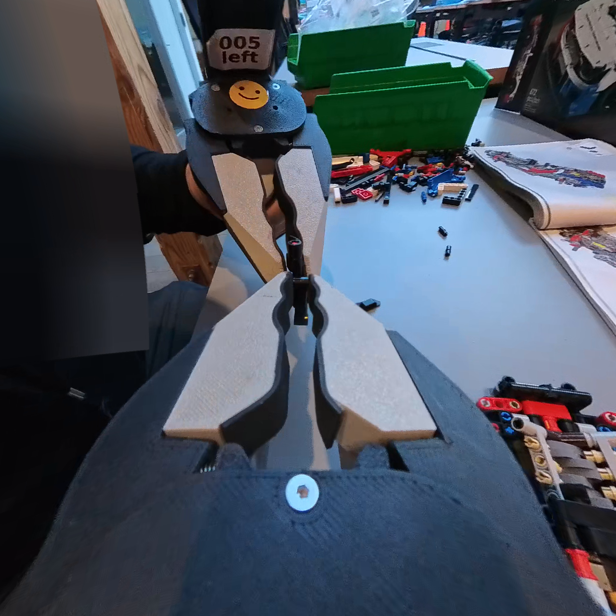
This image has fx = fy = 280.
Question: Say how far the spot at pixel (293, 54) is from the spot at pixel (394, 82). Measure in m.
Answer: 0.365

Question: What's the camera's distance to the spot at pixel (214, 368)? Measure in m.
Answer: 0.080

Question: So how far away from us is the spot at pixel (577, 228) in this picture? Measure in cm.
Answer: 31.6

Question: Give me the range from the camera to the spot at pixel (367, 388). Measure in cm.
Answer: 7.5

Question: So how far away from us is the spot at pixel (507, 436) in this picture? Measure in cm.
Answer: 15.9

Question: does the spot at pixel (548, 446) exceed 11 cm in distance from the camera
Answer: Yes.

